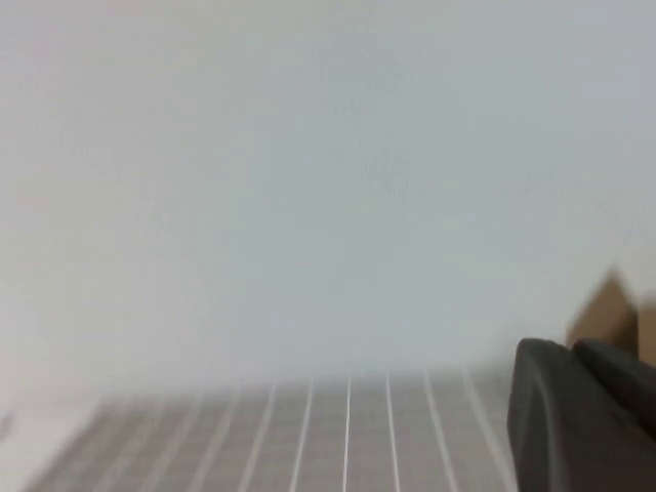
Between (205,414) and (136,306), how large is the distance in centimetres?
15.3

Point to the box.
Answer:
(611,306)

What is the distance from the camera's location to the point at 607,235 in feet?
2.263

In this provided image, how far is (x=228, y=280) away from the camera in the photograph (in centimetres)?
72.2

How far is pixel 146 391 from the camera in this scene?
771 mm

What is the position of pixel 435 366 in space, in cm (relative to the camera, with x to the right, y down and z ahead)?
(13.4, 13.6, 75.1)

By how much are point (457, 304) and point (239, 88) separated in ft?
1.135

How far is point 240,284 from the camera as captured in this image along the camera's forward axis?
723 mm

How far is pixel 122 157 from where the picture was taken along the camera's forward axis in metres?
0.675

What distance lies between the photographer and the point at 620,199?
675 millimetres

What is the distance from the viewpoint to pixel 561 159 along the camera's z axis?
66.1cm

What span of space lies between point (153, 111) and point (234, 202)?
12.7cm

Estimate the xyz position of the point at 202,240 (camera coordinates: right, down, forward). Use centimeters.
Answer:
(-13.9, -1.6, 70.6)

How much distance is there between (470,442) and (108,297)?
1.436 ft

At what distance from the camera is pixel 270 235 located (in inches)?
27.58
